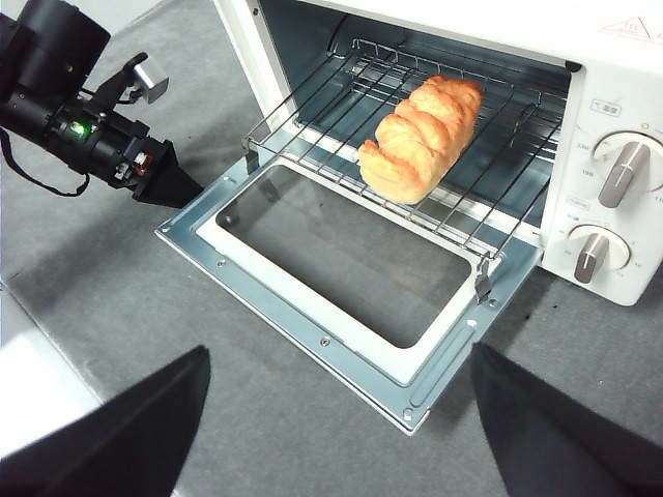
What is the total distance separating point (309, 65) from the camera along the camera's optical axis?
1.494 feet

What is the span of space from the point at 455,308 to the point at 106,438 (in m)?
0.294

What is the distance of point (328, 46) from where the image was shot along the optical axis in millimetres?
463

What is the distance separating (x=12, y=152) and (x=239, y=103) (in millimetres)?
345

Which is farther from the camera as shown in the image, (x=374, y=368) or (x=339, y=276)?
(x=339, y=276)

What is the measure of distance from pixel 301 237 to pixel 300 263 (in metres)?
0.031

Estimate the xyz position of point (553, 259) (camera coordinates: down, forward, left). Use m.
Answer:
(0.009, 0.334, -0.153)

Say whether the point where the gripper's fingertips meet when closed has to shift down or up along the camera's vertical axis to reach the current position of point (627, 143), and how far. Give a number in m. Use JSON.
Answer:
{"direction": "up", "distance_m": 0.079}

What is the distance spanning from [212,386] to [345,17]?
14.21 inches

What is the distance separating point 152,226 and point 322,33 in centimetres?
27.2

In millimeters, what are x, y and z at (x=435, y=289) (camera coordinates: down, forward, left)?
(36, 395, -81)

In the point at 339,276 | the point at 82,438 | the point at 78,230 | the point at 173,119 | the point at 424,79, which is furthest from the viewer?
the point at 173,119

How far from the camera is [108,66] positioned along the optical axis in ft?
2.482

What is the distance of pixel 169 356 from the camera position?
1.365 ft

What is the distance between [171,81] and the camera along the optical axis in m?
0.687

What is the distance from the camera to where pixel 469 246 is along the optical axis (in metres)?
0.374

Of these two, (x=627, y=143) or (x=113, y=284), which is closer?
(x=627, y=143)

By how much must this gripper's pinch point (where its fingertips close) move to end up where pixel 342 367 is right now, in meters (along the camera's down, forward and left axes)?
(0.056, 0.208, -0.001)

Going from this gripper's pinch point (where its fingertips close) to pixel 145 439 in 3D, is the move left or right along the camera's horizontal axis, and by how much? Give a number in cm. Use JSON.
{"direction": "left", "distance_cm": 3.8}

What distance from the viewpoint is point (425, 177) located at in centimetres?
31.8

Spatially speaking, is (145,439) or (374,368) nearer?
(145,439)

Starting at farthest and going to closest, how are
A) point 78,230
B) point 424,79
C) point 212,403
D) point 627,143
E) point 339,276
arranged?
1. point 78,230
2. point 424,79
3. point 339,276
4. point 212,403
5. point 627,143

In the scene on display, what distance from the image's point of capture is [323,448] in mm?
341

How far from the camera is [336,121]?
45.5 cm

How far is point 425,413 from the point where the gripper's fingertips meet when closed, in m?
0.205

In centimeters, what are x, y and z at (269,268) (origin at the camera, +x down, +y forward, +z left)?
(1.8, 39.4, 5.9)

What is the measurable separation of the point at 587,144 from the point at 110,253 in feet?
1.521
